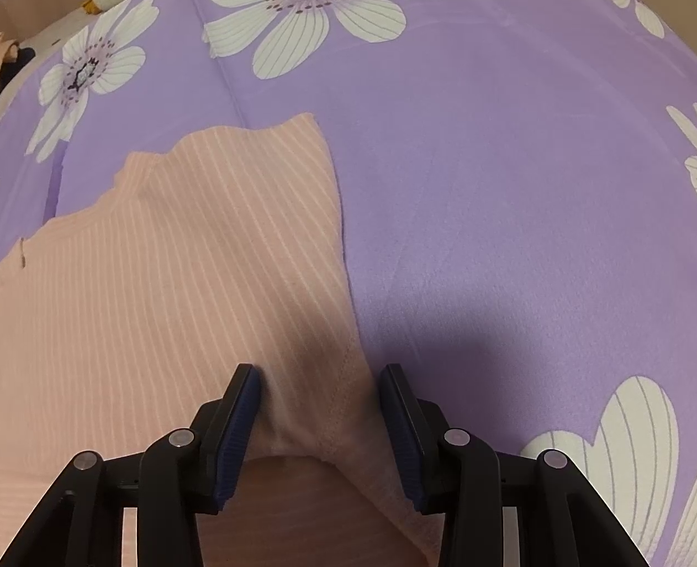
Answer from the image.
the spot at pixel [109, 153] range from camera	19.9 cm.
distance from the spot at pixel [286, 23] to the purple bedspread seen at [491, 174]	22.0 cm.
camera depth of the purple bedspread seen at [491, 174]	14.2 cm.
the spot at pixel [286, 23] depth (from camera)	22.3 cm.
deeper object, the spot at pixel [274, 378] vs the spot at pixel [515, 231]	The spot at pixel [515, 231].
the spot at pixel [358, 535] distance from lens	8.1 cm.
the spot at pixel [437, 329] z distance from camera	11.5 cm.
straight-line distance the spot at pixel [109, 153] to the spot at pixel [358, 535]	27.9 cm.
